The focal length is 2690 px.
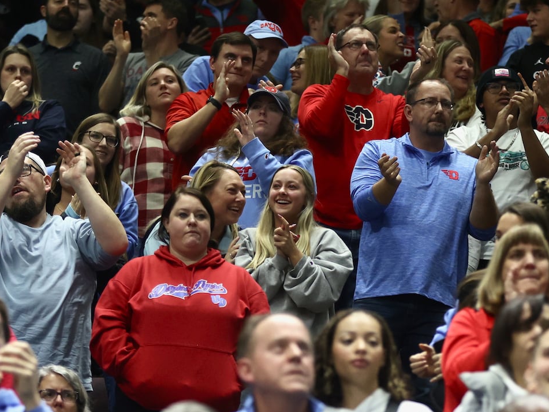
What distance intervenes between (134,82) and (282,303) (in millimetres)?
5934

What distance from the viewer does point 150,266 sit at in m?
12.0

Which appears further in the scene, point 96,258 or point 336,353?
point 96,258

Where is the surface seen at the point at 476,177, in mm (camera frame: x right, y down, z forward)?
(994, -142, 13220)

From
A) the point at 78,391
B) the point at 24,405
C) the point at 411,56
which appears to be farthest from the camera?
the point at 411,56

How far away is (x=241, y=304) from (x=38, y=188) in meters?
1.80

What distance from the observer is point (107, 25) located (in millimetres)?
19878

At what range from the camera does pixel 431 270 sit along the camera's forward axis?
42.5 ft

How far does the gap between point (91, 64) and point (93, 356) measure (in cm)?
688

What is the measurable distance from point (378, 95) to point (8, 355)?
7266 mm

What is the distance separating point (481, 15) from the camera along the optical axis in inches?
760

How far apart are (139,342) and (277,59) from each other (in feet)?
20.7

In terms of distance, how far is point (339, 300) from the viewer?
45.4 feet

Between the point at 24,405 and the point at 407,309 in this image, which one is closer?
the point at 24,405

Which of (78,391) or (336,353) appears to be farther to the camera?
(78,391)

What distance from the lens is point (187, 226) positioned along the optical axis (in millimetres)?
11948

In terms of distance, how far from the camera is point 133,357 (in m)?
11.6

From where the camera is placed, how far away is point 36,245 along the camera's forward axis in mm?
12875

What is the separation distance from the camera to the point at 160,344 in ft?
38.0

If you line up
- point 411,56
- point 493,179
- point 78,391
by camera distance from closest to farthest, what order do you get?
point 78,391 < point 493,179 < point 411,56

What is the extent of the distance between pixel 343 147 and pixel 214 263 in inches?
120

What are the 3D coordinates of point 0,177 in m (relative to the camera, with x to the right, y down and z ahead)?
(-1.23, -0.13, 12.14)

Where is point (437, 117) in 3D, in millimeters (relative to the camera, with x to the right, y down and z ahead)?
(819, -447, 13525)
